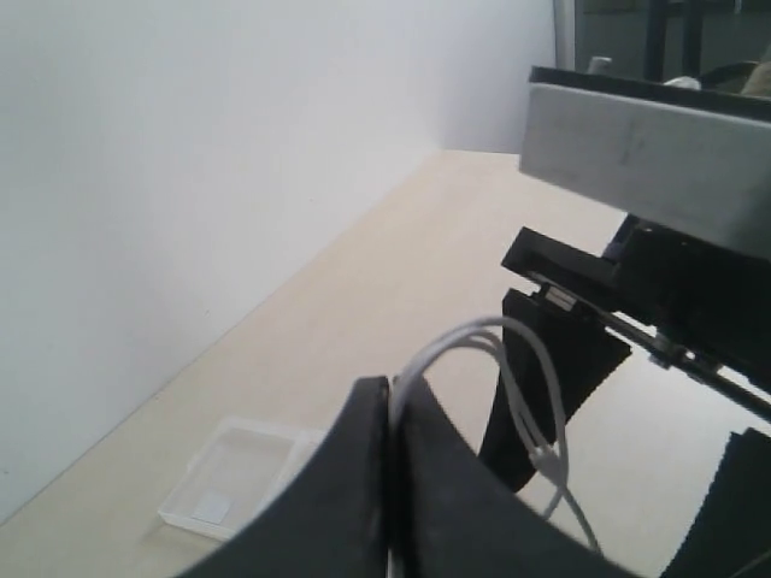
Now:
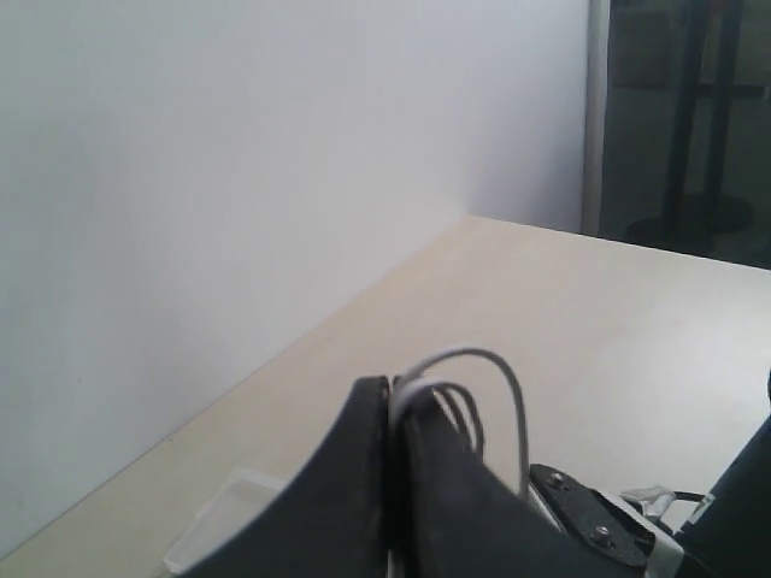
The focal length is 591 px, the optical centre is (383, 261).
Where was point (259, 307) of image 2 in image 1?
[233, 258]
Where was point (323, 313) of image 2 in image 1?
[301, 260]
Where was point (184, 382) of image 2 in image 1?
[163, 339]
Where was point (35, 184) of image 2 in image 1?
out of view
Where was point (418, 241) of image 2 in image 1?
[392, 180]
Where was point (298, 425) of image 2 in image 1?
[283, 371]
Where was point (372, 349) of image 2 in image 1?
[353, 291]
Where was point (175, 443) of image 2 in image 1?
[161, 401]
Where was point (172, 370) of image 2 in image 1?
[149, 328]
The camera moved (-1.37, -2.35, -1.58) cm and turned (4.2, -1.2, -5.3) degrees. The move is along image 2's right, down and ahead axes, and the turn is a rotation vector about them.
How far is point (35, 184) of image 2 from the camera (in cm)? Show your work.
In image 1: out of view, so can't triangulate
Estimated depth ~ 50.1 cm
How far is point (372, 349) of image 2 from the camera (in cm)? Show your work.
In image 1: (353, 291)
Lens distortion: small
Without the rotation = (353, 291) rotated by (-4.2, 1.2, 5.3) degrees = (361, 332)
Disparity in y = 332 - 349 = -17 px
Pixels from centre = 332 - 261 = 71 px
Depth = (focal length * move down - pixels from centre * move ahead) / disparity = (591 * (-2.35) - 71 * (-1.58)) / (-17) = (-1388.85 - (-112.18)) / (-17) = -1276.67 / (-17) = 75.1 cm
